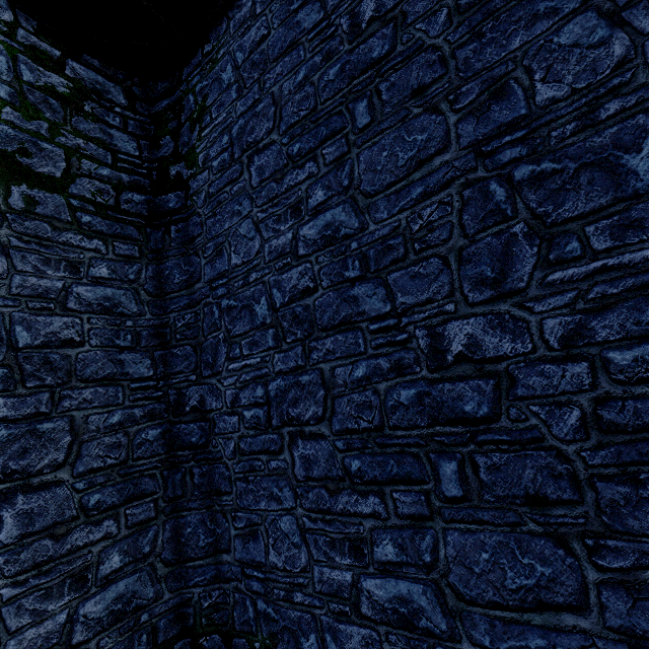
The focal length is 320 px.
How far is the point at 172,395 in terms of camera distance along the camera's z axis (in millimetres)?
4480

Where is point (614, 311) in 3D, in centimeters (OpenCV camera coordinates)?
(189, -8, 212)

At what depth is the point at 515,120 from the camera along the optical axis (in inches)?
99.3

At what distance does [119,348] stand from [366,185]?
12.2 ft

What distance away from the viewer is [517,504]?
7.67 ft

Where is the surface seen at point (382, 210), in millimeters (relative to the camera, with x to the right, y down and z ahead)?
(559, -1093, 3109)

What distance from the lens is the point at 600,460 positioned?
2105 mm

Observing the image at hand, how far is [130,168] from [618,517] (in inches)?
266

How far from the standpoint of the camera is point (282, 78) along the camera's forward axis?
4008mm

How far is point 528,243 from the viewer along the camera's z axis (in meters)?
2.42

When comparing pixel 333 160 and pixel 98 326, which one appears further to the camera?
pixel 98 326

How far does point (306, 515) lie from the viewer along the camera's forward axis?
3.34 meters

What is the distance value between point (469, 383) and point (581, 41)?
8.55 feet

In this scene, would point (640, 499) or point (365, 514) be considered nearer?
point (640, 499)

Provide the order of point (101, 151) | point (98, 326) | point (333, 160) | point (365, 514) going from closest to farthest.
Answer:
point (365, 514)
point (333, 160)
point (98, 326)
point (101, 151)

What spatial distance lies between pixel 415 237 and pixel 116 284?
157 inches

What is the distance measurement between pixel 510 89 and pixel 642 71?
0.78 metres

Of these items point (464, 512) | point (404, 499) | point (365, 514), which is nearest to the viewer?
point (464, 512)

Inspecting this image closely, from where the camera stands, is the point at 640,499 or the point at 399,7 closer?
the point at 640,499

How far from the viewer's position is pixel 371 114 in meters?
3.26

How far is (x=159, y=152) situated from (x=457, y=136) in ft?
15.5

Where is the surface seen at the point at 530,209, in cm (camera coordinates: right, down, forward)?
(154, -86, 242)

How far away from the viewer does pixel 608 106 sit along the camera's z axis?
221cm
